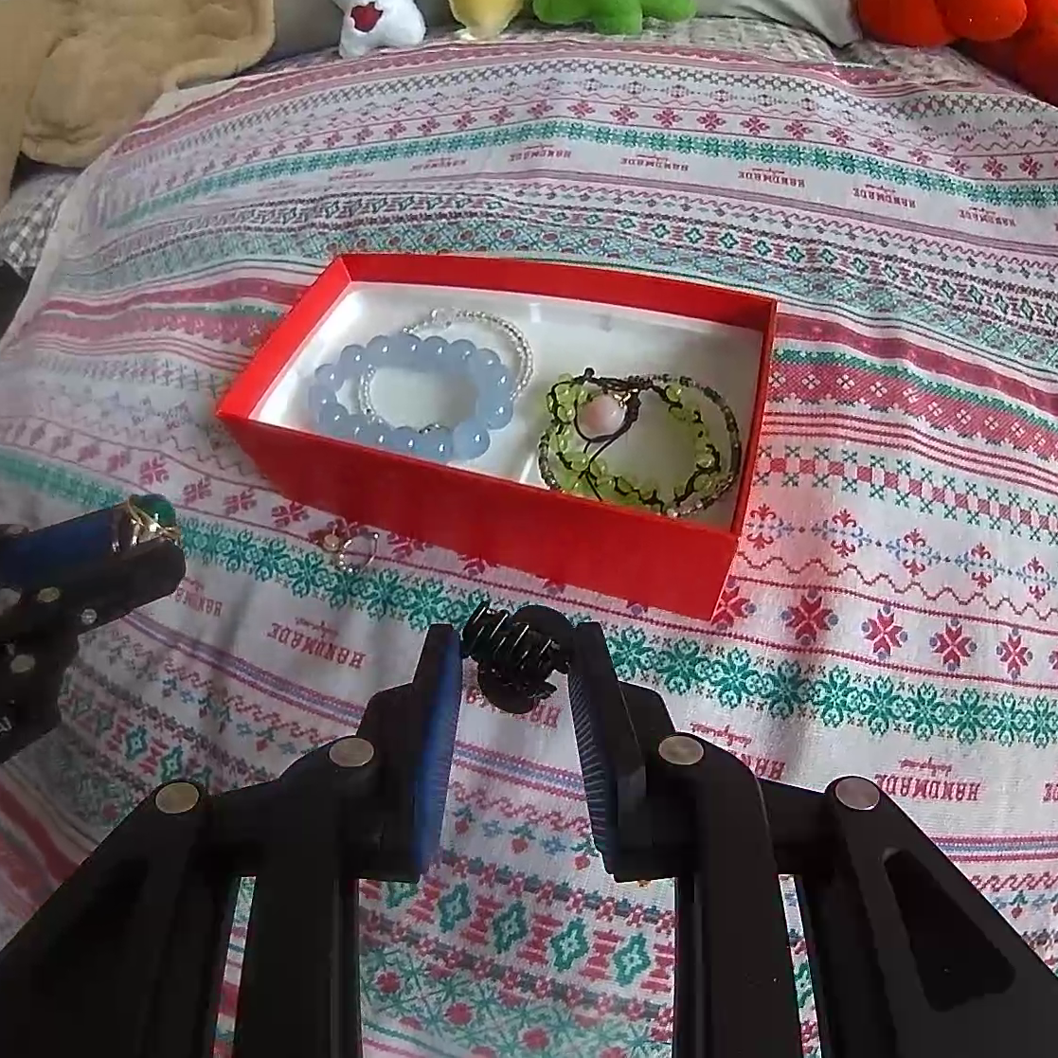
Question: please estimate depth for the red box
Roughly is fine. Answer in a sentence.
Answer: The camera sees the red box at a depth of 16 cm.

Question: Verify: width of the red box > 20 cm?
Answer: No

